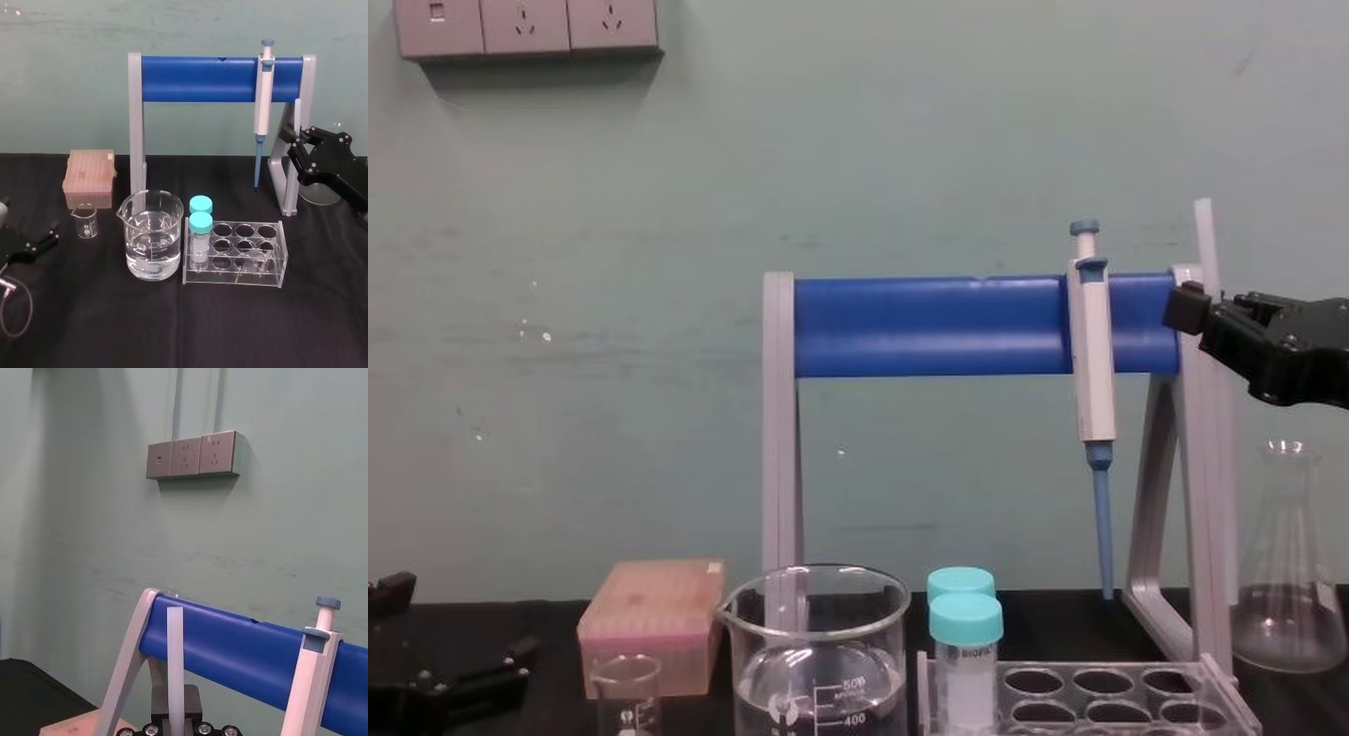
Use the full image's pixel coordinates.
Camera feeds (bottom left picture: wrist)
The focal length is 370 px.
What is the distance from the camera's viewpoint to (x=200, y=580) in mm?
882

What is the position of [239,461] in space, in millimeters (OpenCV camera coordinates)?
(119, -196, 819)

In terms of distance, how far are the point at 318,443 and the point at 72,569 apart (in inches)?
34.42

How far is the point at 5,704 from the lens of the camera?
649 millimetres

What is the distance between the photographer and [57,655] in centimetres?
131.2

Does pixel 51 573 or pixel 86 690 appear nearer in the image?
pixel 86 690

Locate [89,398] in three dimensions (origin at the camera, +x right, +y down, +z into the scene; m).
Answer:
(-0.308, -0.503, 1.208)

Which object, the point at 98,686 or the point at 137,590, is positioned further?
the point at 98,686

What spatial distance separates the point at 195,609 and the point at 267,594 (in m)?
0.402

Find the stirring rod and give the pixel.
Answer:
(175, 653)

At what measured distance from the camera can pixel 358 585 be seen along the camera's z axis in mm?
660

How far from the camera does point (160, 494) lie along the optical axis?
0.978 metres

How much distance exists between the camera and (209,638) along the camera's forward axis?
0.377 meters

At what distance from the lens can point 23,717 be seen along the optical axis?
0.610 meters

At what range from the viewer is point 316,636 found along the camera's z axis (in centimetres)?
28.8

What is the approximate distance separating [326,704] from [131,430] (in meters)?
0.935

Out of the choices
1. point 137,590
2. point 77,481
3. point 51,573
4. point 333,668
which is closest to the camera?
point 333,668

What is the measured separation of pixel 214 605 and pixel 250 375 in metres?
0.504
